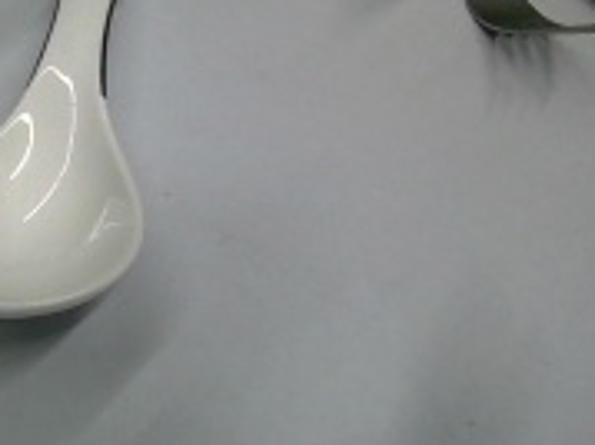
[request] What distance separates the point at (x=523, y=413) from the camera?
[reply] The point at (x=523, y=413) sits about 14.8 cm away.
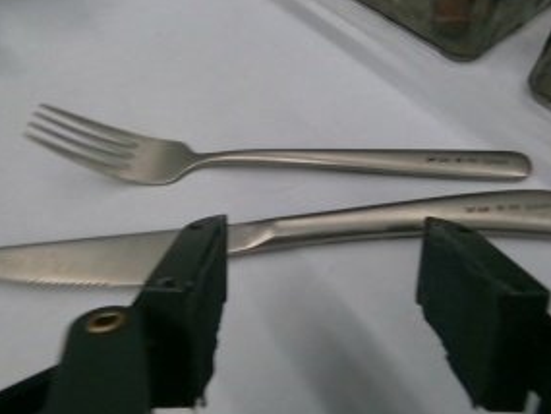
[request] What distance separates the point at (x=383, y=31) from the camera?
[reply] The point at (x=383, y=31) sits about 20.4 cm away.
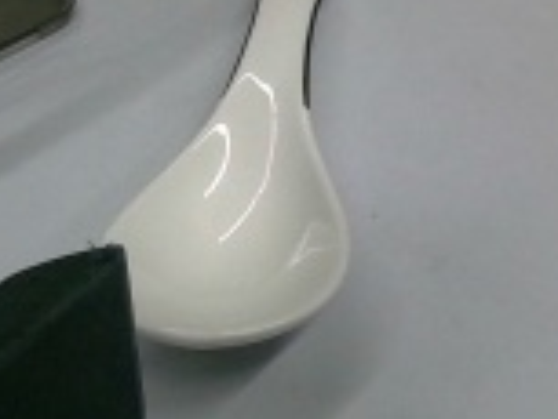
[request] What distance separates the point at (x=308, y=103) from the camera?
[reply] The point at (x=308, y=103) sits about 17.6 cm away.
